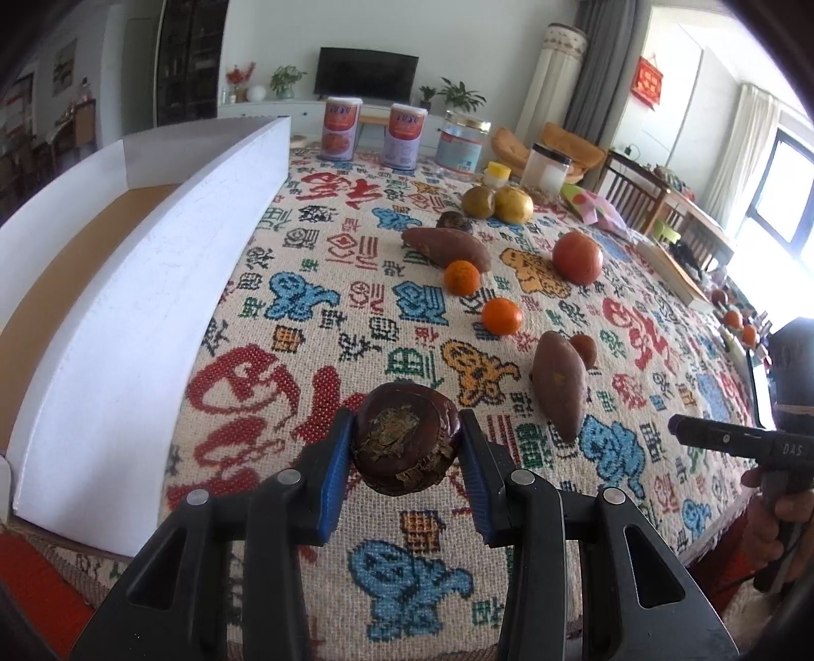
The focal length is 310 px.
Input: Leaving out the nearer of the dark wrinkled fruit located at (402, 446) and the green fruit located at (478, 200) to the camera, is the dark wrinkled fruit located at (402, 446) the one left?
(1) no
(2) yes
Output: (1)
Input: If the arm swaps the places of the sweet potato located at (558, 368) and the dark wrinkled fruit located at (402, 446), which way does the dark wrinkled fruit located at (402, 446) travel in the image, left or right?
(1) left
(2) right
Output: (2)
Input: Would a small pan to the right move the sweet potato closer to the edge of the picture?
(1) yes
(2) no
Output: (2)
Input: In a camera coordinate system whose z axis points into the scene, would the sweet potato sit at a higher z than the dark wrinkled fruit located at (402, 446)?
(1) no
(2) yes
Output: (2)
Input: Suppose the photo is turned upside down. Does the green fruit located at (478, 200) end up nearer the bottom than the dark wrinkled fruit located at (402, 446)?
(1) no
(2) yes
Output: (2)
